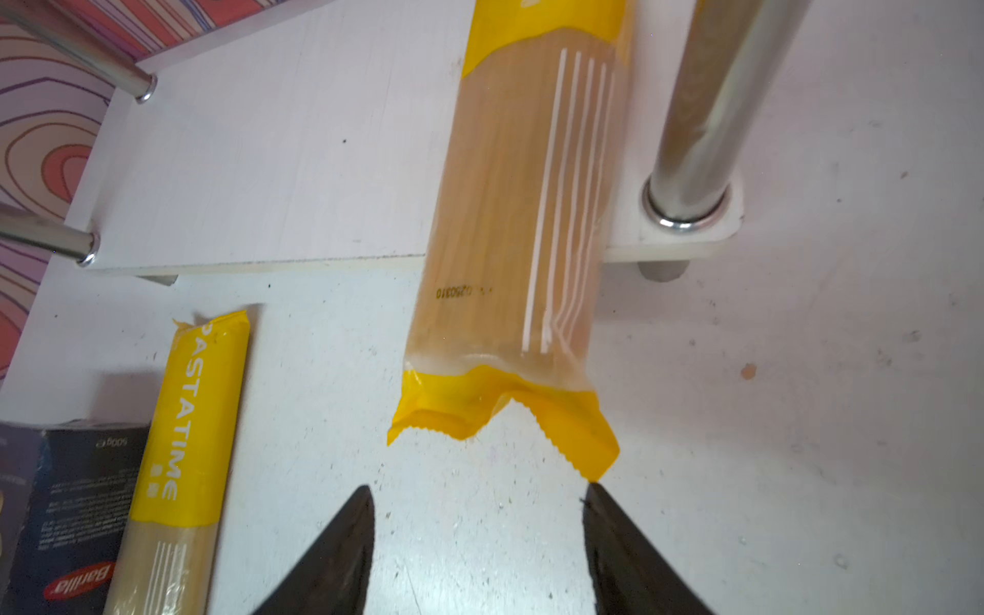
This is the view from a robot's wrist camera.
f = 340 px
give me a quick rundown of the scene A white shelf with shiny metal posts sits above another white surface. A long yellow-ended packet hangs over the shelf edge, and a similar packet lies lower left beside a dark box. Some swirly patterned material shows in the top left corner.
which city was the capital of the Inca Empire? Cusco
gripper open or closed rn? It's open, with a wide gap between the two fingers.
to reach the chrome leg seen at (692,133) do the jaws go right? Yep.
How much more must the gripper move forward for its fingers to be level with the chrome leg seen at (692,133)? 47 mm.
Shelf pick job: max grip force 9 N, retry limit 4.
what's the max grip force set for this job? 9 N
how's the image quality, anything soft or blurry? It's a bit soft overall, and the dark gripper fingers at the bottom are blurry.
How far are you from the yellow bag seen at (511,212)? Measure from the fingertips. 89 mm.
